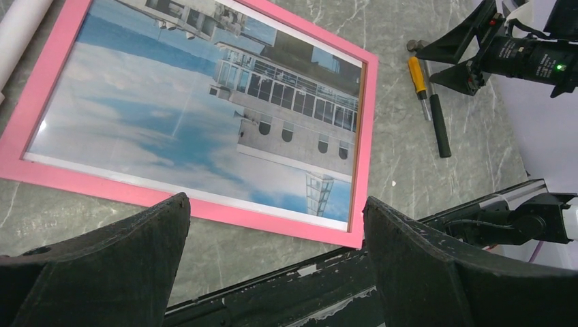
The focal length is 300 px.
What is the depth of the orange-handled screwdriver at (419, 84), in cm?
58.2
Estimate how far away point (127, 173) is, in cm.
33.3
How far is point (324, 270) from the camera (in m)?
0.420
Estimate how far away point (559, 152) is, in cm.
67.5
